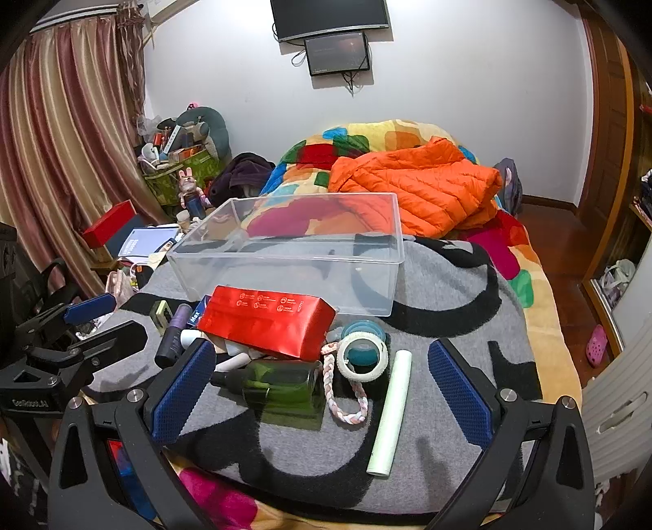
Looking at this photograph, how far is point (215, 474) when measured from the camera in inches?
5.21

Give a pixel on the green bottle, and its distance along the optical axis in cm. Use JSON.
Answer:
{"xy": [281, 385], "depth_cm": 15.5}

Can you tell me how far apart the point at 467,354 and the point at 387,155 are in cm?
59.0

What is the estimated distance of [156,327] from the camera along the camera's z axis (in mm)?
252

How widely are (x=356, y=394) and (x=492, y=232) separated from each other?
1.854ft

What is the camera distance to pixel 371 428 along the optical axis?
0.516 feet

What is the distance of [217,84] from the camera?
1429 millimetres

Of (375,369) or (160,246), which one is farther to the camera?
(160,246)

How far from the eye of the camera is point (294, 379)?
0.509 feet

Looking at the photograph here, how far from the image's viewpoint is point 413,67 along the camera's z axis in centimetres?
117.1

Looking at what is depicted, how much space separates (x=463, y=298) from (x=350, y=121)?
5.558ft

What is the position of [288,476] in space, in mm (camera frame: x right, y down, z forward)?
(-22, 143, 130)

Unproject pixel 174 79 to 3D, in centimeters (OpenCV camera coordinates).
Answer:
(-123.0, -160.8, 137.8)

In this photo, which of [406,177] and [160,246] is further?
[160,246]

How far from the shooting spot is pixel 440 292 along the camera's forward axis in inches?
10.40

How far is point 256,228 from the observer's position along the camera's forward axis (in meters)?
0.40

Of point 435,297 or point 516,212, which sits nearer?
point 435,297

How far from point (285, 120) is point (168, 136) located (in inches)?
37.74
